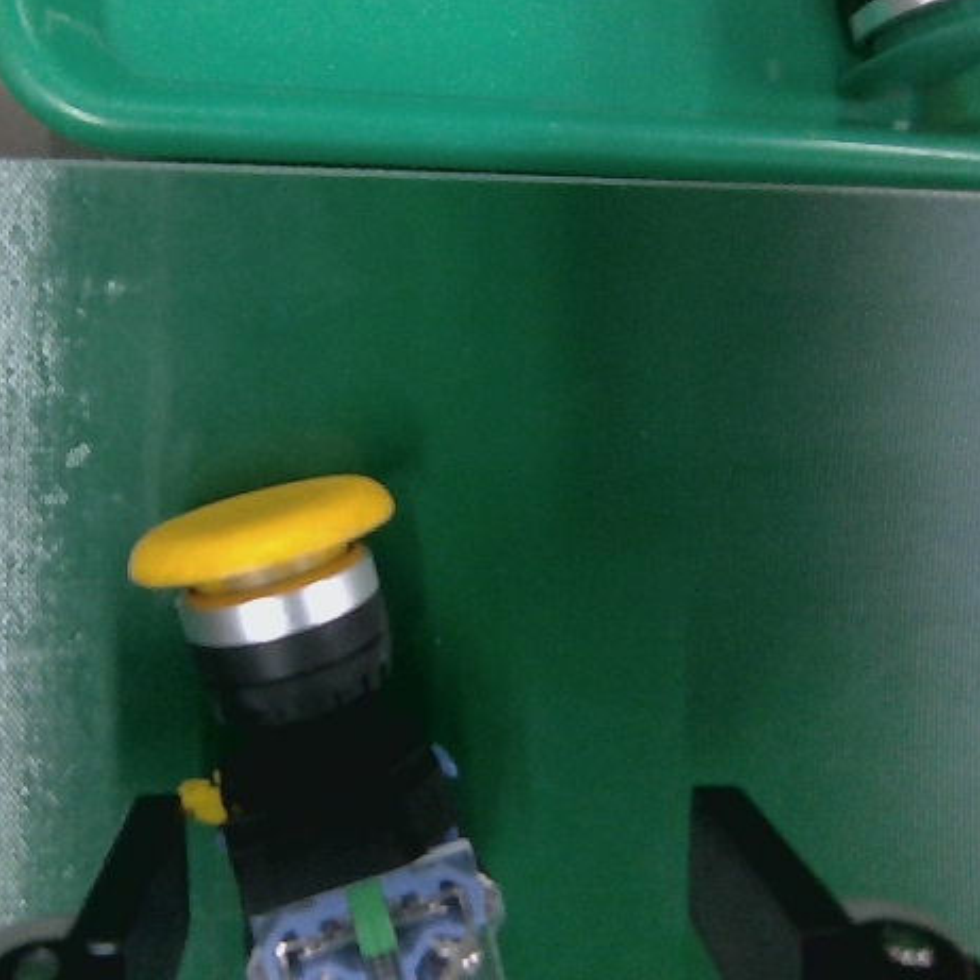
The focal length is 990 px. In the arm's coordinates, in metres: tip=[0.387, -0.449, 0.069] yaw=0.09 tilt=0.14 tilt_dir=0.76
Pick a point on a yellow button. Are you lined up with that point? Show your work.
Yellow button: pixel (285, 524)
Going straight down, the gripper lands at: (432, 825)
Offset right in the picture ≈ -0.023 m
Offset up in the picture ≈ 0.051 m
Picture right, in the arm's axes = (cos(yaw), sin(yaw)) = (cos(0.09), sin(0.09)) = (0.996, 0.090)
Picture up, in the arm's axes = (-sin(yaw), cos(yaw)) = (-0.090, 0.996)
Move = offset right × picture right + offset up × picture up = -0.023 × (0.996, 0.090) + 0.051 × (-0.090, 0.996) = (-0.027, 0.049) m
New position = tip + move = (0.387, -0.449) + (-0.027, 0.049) = (0.360, -0.400) m
Distance to move = √((-0.027)² + 0.049²) = 0.056 m
Lined up (within 0.02 m)? 0.056 ≥ 0.02, so no
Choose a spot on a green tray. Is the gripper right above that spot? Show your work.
Green tray: pixel (683, 71)
Going straight down, the gripper lands at: (432, 825)
Offset right in the picture ≈ 0.074 m
Offset up in the picture ≈ 0.147 m
Picture right, in the arm's axes = (cos(yaw), sin(yaw)) = (cos(0.09), sin(0.09)) = (0.996, 0.090)
Picture up, in the arm's axes = (-sin(yaw), cos(yaw)) = (-0.090, 0.996)
Move = offset right × picture right + offset up × picture up = 0.074 × (0.996, 0.090) + 0.147 × (-0.090, 0.996) = (0.060, 0.153) m
New position = tip + move = (0.387, -0.449) + (0.060, 0.153) = (0.447, -0.296) m
Distance to move = √(0.060² + 0.153²) = 0.164 m
Lined up (within 0.02 m)? 0.164 ≥ 0.02, so no
